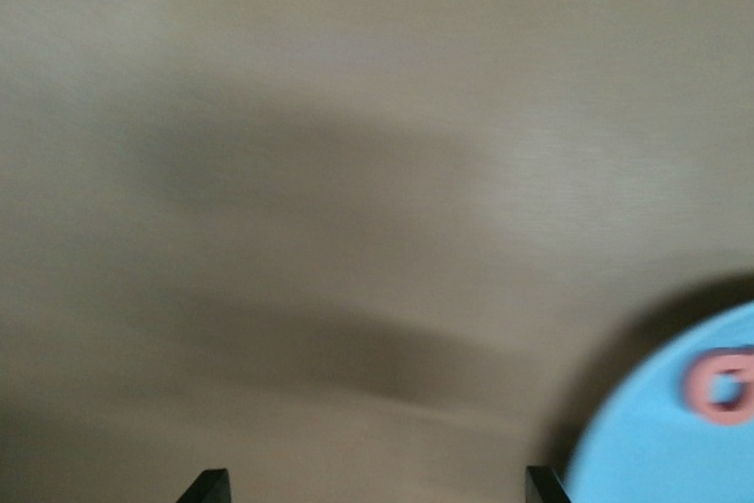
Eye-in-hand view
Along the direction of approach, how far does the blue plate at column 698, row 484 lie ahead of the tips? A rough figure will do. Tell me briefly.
About 5cm along the axis.
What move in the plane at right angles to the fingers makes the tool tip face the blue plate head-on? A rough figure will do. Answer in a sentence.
Move the gripper 14cm right and 3cm down.
